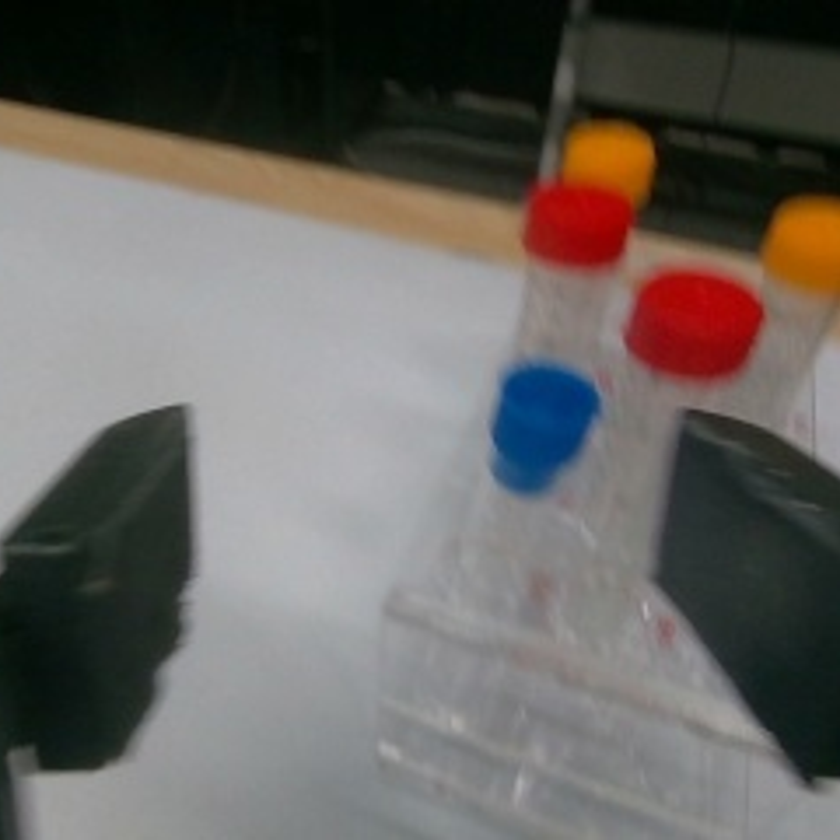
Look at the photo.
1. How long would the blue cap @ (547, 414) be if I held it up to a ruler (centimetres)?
Roughly 2.1 centimetres.
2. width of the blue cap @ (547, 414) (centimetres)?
Close to 1.4 centimetres.
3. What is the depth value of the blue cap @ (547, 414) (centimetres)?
Its depth is about 12.0 centimetres.
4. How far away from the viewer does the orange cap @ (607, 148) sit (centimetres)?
Maybe 18.4 centimetres.
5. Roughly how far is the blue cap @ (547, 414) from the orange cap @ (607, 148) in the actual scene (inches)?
Looks like 3.8 inches.
